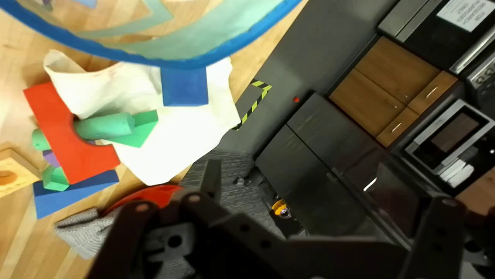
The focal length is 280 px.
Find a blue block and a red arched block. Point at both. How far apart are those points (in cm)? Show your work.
Blue block: at (184, 84), depth ~ 53.6 cm
Red arched block: at (86, 159), depth ~ 44.3 cm
Gap across the image ~ 18.9 cm
Depth gap = 53.6 - 44.3 = 9.3 cm
Straight-line distance = sqrt(gap across the image**2 + depth gap**2) = sqrt(18.9**2 + 9.3**2) = 21.1 cm
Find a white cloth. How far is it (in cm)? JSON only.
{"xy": [117, 89], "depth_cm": 46.3}
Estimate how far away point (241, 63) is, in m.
0.611
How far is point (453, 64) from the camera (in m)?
2.075
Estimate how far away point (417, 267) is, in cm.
7.4
